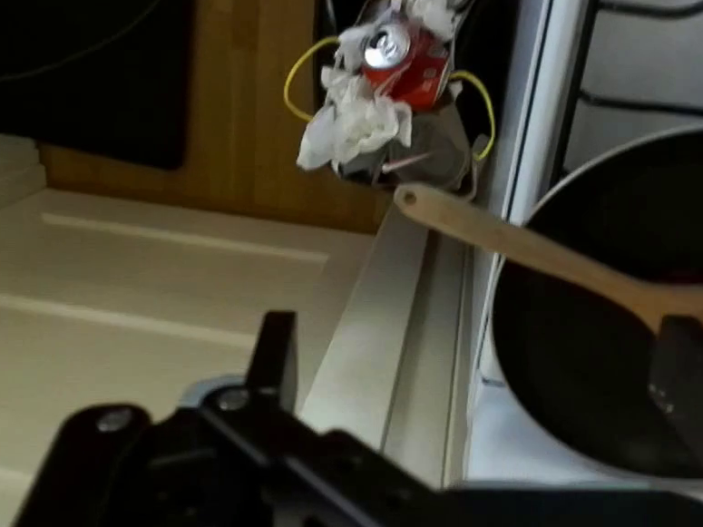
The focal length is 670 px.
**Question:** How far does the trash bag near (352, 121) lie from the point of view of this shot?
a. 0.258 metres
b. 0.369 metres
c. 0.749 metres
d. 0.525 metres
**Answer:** c.

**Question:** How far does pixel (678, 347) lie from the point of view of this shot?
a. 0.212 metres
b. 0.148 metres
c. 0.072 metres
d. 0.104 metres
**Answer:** b.

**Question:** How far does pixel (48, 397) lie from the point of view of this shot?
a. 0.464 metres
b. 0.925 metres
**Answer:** b.

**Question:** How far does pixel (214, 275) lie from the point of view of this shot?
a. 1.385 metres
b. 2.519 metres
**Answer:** a.

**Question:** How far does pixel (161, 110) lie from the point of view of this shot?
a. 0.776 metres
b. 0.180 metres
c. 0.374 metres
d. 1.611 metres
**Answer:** d.

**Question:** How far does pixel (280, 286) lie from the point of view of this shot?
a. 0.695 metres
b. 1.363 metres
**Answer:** b.

